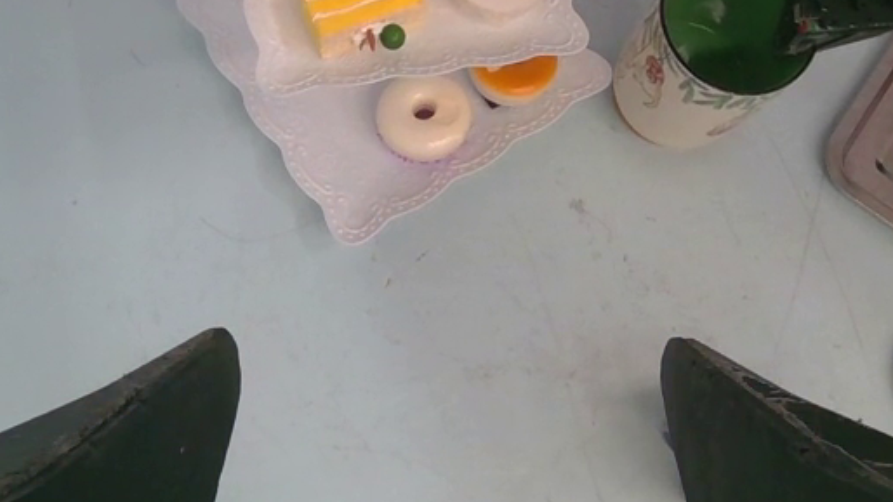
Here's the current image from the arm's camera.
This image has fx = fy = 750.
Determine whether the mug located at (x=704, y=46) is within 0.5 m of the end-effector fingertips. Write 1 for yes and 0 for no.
1

